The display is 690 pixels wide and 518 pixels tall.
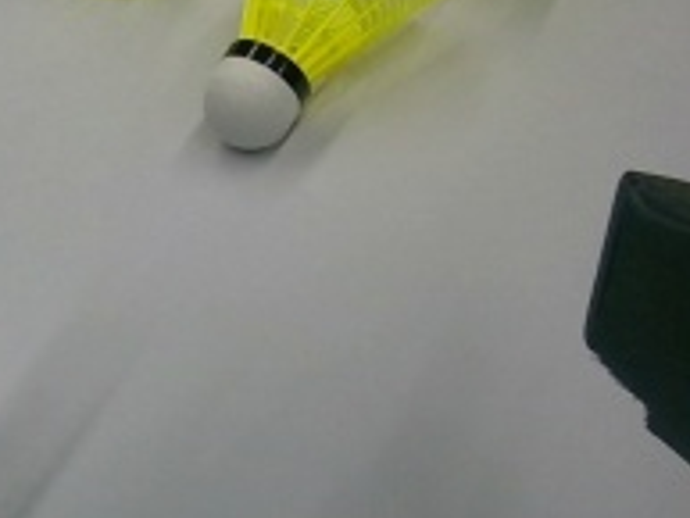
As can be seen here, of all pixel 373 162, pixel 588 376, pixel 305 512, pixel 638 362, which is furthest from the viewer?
pixel 373 162

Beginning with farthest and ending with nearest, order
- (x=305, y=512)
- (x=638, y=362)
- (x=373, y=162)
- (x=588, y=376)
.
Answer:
(x=373, y=162) → (x=588, y=376) → (x=305, y=512) → (x=638, y=362)

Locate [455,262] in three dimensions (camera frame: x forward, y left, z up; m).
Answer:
(0.197, -0.026, -0.001)

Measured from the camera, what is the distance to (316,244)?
0.201 metres

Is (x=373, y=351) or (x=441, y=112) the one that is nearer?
(x=373, y=351)

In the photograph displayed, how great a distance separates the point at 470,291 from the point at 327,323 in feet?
0.113

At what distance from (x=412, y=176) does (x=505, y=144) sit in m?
0.028

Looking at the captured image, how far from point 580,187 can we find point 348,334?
75 mm

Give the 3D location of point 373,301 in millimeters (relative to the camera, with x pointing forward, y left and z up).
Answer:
(189, -6, -10)

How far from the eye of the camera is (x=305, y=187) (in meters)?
0.214

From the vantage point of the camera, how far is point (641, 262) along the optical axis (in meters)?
0.089

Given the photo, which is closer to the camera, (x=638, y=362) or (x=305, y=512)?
(x=638, y=362)

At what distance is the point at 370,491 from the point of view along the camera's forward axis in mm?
158

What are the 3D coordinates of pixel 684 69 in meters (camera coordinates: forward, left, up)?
(0.244, -0.096, 0.055)

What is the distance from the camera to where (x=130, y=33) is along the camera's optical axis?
26.5 centimetres

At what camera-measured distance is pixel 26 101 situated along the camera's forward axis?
0.791 ft

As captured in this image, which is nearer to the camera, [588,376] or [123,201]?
[588,376]

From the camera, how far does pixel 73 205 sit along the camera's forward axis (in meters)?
0.210

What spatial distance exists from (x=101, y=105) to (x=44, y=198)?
0.043m

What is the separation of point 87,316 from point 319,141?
0.085 metres

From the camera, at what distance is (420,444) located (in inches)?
6.51

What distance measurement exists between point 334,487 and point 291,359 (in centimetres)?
3.2

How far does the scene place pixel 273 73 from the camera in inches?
8.13
